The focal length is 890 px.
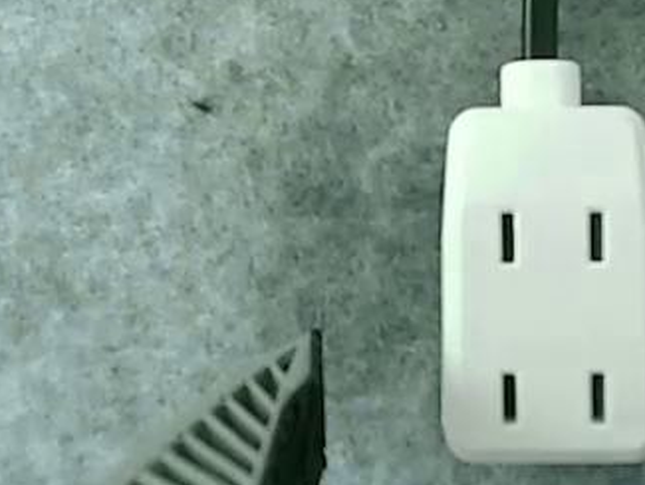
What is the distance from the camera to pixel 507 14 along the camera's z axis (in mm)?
139

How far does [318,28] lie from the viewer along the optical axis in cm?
14.3

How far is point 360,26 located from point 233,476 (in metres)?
0.08

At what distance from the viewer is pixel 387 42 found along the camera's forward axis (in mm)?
142

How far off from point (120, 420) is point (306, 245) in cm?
4.1

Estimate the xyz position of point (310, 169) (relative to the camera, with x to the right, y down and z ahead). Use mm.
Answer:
(-2, -12, 144)

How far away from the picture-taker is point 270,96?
0.475 ft

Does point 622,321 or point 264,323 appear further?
point 264,323

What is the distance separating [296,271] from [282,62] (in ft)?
0.11

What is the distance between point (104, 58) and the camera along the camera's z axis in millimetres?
149

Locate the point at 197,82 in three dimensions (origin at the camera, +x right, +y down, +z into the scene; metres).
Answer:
(-0.020, -0.026, 0.146)

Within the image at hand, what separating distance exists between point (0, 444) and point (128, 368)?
24 mm

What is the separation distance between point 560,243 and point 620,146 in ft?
0.05

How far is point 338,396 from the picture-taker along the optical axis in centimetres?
14.4

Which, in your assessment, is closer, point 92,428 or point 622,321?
point 622,321

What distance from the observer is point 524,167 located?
11.5cm

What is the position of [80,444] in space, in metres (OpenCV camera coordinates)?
(-0.038, 0.032, 0.150)

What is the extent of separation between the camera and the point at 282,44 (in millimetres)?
144

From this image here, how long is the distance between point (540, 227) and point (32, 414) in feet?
0.29

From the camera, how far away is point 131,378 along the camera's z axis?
149mm

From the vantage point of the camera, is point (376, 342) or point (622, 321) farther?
point (376, 342)
